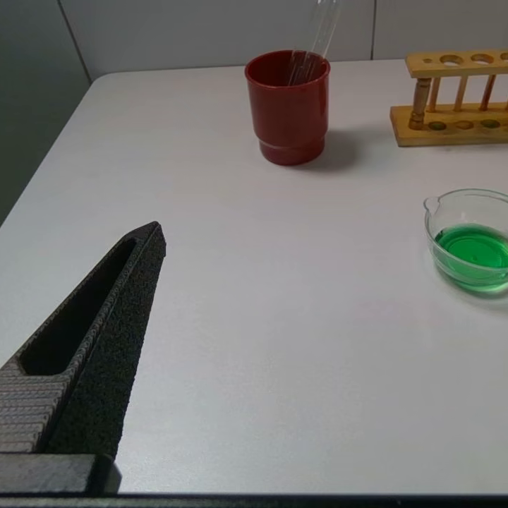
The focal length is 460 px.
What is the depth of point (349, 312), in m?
0.344
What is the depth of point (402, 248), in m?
0.388
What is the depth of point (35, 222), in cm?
42.6
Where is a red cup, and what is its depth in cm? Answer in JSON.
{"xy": [288, 106], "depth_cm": 42.1}
